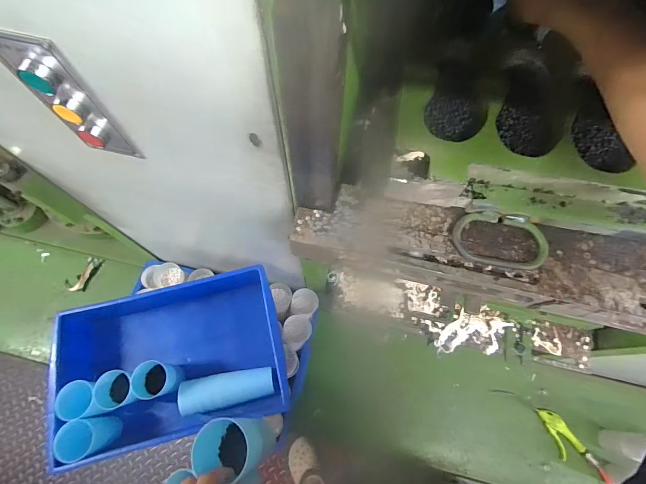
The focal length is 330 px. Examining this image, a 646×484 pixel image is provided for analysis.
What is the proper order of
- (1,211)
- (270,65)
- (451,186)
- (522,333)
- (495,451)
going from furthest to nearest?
1. (1,211)
2. (495,451)
3. (522,333)
4. (451,186)
5. (270,65)

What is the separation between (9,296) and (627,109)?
1.503 m

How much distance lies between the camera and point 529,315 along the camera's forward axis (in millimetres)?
692

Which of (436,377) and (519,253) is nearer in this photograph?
(519,253)

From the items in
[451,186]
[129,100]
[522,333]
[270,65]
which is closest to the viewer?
[270,65]

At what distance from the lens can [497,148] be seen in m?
0.366

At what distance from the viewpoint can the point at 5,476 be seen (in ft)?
4.228

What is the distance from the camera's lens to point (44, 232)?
3.520 feet

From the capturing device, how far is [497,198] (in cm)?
37.2

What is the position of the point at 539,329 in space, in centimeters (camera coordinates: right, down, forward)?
(45.3, 18.3, 69.6)

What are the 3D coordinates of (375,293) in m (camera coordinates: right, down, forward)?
(0.113, 0.112, 0.721)

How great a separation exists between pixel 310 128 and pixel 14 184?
511 millimetres

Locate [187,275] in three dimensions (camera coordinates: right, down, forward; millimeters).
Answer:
(-324, 79, 793)

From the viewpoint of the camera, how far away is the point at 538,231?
0.377 meters

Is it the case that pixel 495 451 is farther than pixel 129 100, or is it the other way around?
pixel 495 451

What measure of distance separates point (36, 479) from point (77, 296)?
86.0cm

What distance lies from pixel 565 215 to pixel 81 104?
51.4cm

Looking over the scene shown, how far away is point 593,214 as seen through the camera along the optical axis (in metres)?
0.369

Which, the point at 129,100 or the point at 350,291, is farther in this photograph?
the point at 350,291

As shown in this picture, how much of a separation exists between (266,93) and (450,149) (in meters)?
0.213

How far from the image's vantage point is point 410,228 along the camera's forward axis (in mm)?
389

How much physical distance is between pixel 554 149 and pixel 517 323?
1.465ft

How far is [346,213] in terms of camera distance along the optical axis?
0.400 m
